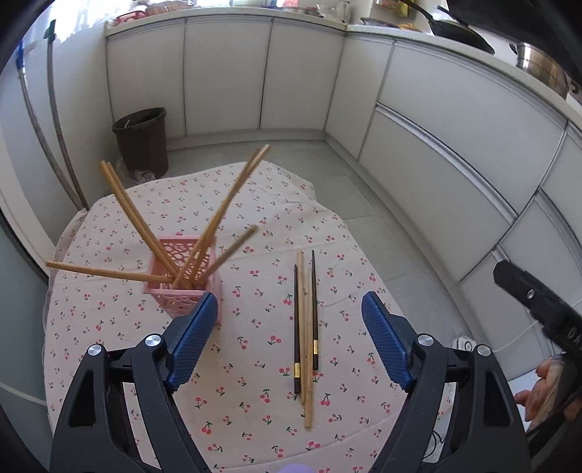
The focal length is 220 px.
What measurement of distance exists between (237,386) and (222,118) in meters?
1.17

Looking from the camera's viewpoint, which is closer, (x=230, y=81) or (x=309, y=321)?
(x=309, y=321)

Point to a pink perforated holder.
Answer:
[189, 287]

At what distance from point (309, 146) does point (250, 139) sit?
0.35m

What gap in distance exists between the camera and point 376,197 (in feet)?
3.29

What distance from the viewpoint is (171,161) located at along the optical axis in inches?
38.68

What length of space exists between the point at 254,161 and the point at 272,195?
251mm

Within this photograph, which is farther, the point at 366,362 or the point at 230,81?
the point at 230,81

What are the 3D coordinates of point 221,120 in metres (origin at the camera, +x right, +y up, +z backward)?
(-0.366, 0.613, -1.022)

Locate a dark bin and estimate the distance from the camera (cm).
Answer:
(142,140), 69.3 cm

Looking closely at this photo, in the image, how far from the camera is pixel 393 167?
820 millimetres

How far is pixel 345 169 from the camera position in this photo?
1133 millimetres

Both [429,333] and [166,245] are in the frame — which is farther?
[429,333]

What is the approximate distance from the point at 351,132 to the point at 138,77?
1110 millimetres

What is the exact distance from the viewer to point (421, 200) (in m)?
0.72

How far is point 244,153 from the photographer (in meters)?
1.10

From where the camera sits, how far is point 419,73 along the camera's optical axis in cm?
54.2

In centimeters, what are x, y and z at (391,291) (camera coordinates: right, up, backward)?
(32.4, -17.6, -65.5)

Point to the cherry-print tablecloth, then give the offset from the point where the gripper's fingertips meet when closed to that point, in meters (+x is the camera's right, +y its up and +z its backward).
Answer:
(267, 254), offset (-0.039, 0.006, -0.236)

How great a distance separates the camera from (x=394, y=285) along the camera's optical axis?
675 millimetres
